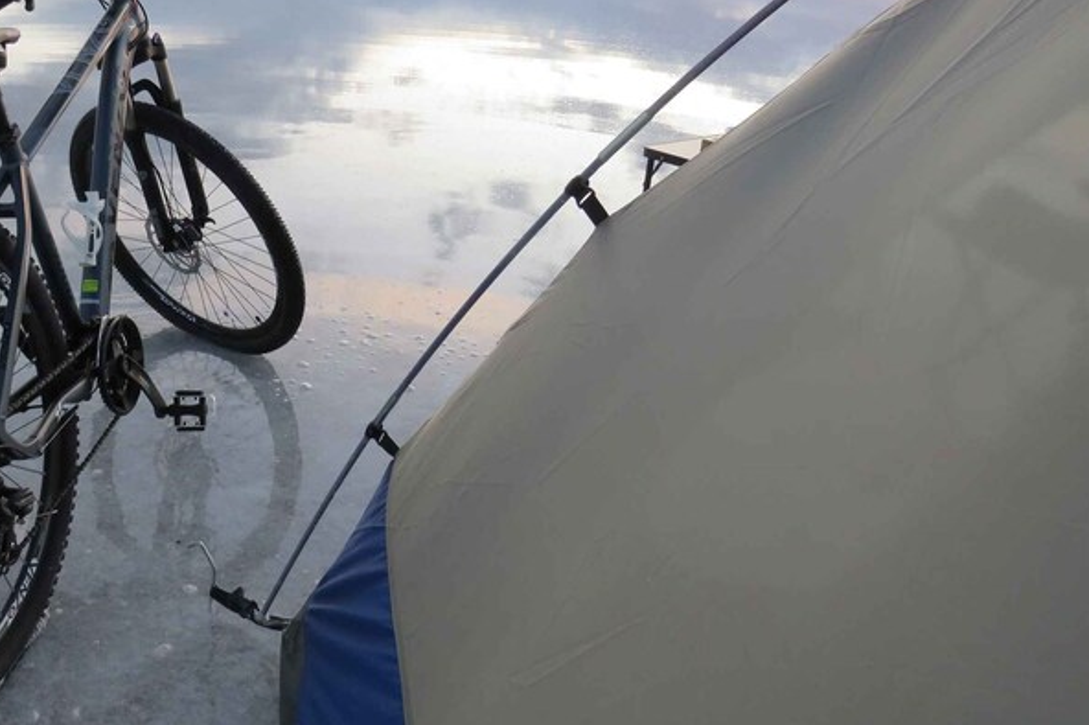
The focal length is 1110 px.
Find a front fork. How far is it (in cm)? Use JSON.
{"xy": [183, 157], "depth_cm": 219.9}
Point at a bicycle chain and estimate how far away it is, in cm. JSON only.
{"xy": [61, 495], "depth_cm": 155.9}
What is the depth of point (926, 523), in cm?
86.5
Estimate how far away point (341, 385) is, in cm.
221.4
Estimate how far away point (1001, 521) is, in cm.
83.5
